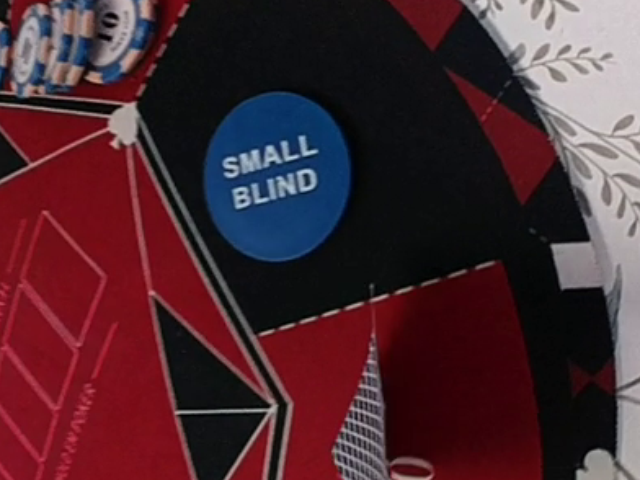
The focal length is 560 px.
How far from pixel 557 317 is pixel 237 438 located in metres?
0.109

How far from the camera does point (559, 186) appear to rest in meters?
0.128

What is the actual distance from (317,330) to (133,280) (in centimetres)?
7.3

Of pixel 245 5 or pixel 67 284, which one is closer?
pixel 245 5

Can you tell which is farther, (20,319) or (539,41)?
(20,319)

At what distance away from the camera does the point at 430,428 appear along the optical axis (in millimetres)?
147

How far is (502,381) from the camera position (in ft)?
0.451

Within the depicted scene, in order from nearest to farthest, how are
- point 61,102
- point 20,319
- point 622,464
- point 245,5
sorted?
point 622,464 → point 245,5 → point 61,102 → point 20,319

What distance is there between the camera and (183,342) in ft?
0.595

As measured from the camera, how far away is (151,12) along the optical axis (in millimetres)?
173

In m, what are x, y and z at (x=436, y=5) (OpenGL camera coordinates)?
(0.030, 0.063, -0.139)

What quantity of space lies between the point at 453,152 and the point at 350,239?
37 mm

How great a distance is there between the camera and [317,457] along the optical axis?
16.3 centimetres

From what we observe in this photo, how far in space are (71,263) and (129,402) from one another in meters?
0.058

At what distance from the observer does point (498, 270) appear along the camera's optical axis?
5.36 inches

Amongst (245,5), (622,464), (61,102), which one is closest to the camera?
(622,464)

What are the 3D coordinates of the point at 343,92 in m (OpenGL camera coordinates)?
(0.006, 0.041, -0.151)

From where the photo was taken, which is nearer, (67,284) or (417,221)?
(417,221)

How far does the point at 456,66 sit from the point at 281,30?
5.4cm

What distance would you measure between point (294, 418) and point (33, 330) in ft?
0.429

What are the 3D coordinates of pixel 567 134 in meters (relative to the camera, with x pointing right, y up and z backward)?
(0.061, 0.027, -0.128)

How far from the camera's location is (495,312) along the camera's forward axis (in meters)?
0.137

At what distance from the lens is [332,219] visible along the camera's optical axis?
0.500 feet
